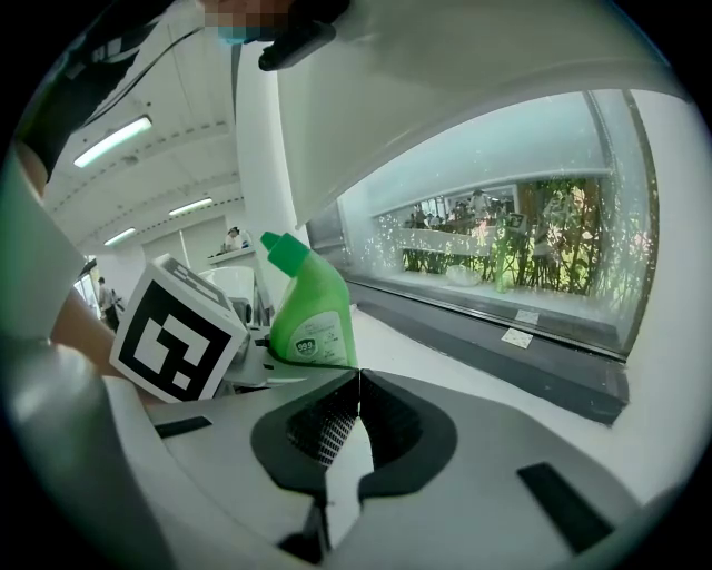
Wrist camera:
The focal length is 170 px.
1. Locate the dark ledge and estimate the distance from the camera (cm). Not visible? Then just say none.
(x=490, y=335), 22 cm
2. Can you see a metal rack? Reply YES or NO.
NO.
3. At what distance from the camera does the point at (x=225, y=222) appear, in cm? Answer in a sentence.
The range from the camera to the point at (x=225, y=222) is 432 cm.
